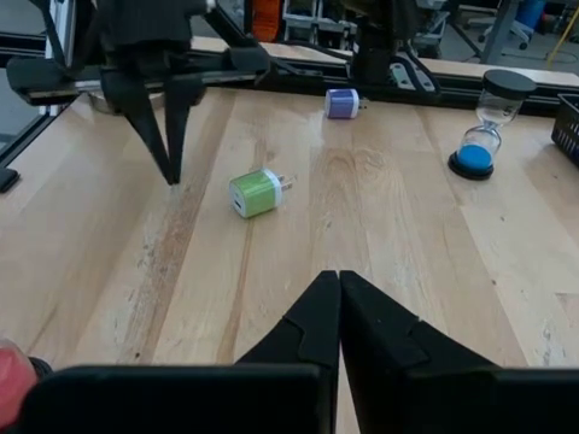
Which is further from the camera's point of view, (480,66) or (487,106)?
(480,66)

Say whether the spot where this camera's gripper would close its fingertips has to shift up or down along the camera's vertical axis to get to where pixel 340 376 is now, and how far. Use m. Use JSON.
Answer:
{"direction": "down", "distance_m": 0.075}

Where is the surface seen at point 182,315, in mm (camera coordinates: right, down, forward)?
(-69, 64, 255)

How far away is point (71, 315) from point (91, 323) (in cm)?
1.5

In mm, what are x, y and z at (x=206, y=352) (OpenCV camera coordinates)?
(-50, 82, 237)

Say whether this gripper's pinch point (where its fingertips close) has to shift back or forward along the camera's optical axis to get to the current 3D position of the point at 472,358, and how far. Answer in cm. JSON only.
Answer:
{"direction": "back", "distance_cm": 4.9}

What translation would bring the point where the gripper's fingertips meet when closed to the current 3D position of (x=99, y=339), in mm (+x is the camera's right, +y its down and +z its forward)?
(-128, 55, 130)

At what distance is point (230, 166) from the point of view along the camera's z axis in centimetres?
38.4

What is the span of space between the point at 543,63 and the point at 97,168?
360.5cm

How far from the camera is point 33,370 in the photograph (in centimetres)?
20.4

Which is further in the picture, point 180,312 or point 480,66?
point 480,66

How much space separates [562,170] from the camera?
424 mm

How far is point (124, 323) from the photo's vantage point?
0.248 m

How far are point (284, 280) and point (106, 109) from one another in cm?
30.3

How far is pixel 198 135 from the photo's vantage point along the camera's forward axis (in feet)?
1.385

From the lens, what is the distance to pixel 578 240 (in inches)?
13.32

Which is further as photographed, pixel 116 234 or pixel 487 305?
pixel 116 234

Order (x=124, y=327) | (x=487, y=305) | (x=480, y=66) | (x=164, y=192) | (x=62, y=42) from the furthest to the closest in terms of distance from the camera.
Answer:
1. (x=480, y=66)
2. (x=62, y=42)
3. (x=164, y=192)
4. (x=487, y=305)
5. (x=124, y=327)

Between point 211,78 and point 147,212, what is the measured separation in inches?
4.79

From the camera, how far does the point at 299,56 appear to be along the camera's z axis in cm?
59.7

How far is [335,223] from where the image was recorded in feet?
1.091

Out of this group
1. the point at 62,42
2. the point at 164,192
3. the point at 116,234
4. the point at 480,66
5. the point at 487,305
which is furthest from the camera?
the point at 480,66

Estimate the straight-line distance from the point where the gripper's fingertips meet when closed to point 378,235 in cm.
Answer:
22.6

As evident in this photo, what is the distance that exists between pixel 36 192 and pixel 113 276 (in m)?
0.127

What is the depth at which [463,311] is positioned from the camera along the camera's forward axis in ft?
0.896

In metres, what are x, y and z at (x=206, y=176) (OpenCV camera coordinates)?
(-0.077, -0.038, 0.369)

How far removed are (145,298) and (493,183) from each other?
0.345 metres
